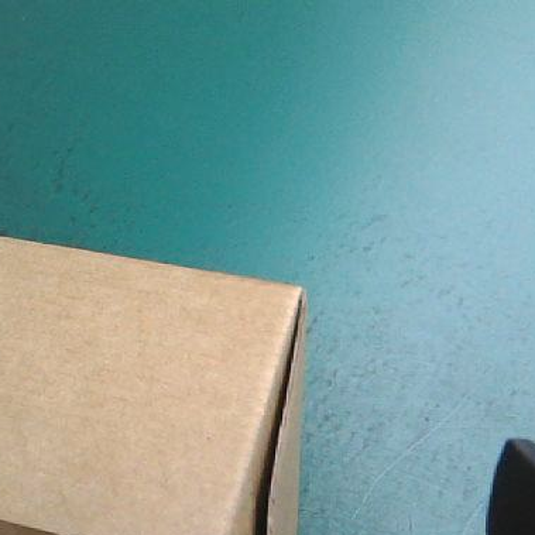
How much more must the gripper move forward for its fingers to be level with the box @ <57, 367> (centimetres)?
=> ~6.7 cm
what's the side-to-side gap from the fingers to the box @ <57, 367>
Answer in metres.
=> 0.047 m to the left
